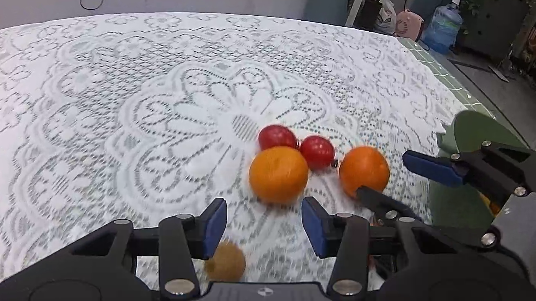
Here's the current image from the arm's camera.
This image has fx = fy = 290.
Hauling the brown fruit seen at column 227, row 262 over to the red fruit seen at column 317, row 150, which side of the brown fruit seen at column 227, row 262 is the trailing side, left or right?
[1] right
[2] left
[2]
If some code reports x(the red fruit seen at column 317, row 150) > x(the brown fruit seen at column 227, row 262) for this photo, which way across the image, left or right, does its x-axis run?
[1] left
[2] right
[2]
